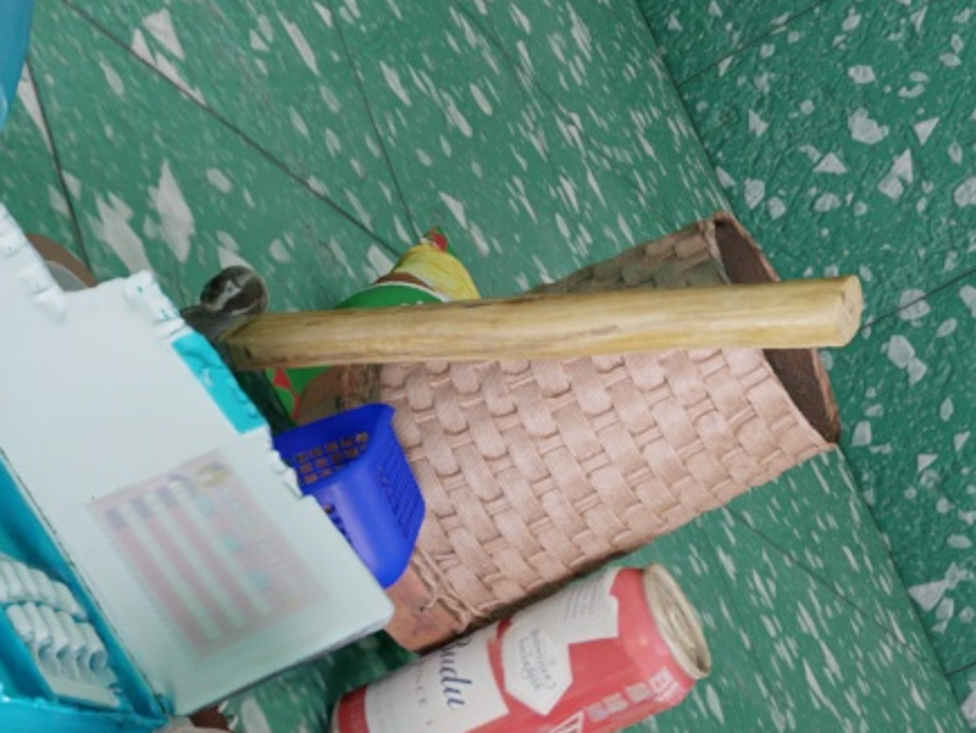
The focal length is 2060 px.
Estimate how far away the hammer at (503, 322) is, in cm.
87.8
